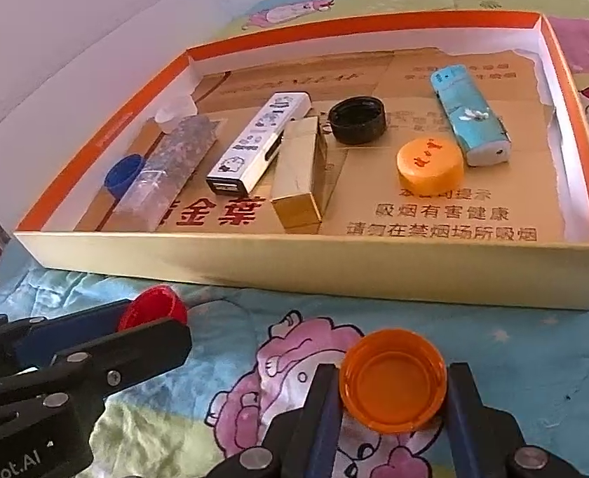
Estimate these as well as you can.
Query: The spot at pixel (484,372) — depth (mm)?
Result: Roughly 120 millimetres from the viewpoint.
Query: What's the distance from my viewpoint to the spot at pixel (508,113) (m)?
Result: 0.204 metres, roughly.
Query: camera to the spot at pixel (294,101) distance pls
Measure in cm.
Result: I'd estimate 24.5 centimetres.
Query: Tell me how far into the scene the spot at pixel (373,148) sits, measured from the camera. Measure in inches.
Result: 8.5 inches.
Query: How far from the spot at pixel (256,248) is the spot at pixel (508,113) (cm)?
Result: roughly 15.4 centimetres
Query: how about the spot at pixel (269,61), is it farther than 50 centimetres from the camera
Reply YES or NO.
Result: NO
